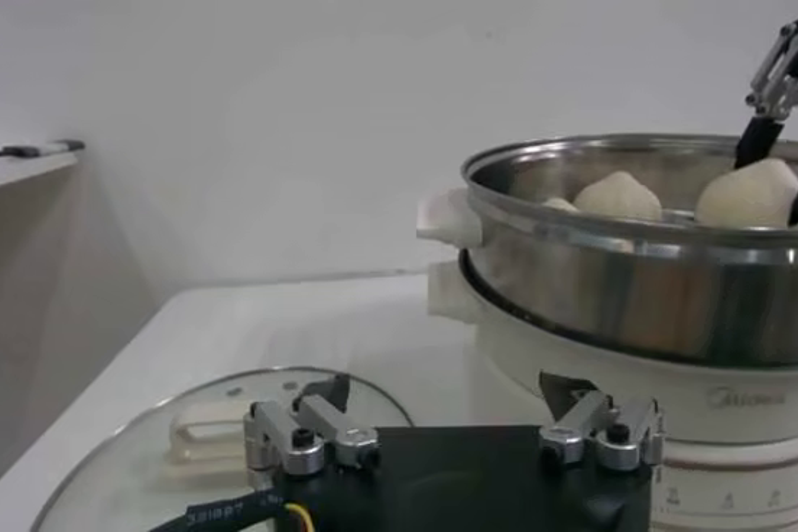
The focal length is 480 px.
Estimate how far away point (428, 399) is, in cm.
45.7
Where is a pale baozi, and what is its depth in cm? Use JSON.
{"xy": [616, 197], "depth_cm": 40.2}
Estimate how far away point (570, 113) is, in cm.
65.0
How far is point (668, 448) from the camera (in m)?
0.266
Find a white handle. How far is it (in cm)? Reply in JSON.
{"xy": [447, 219], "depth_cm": 32.9}
